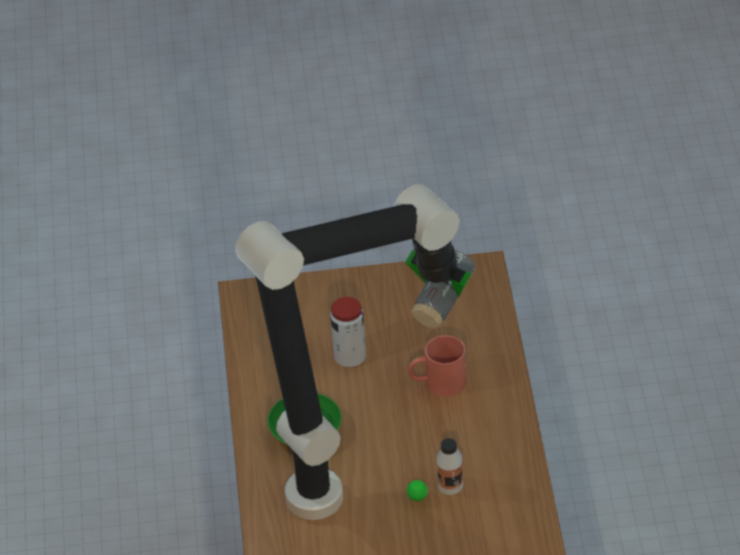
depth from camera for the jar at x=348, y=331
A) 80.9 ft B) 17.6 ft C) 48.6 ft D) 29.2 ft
B
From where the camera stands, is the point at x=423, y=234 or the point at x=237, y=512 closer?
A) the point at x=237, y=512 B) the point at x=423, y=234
B
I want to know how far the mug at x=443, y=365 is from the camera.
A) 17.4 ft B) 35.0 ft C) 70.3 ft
A
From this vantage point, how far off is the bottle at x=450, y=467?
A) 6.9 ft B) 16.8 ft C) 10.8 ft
B
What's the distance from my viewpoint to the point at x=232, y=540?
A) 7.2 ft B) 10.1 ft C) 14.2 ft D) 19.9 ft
D
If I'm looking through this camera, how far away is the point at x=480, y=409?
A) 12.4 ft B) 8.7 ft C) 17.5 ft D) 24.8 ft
C
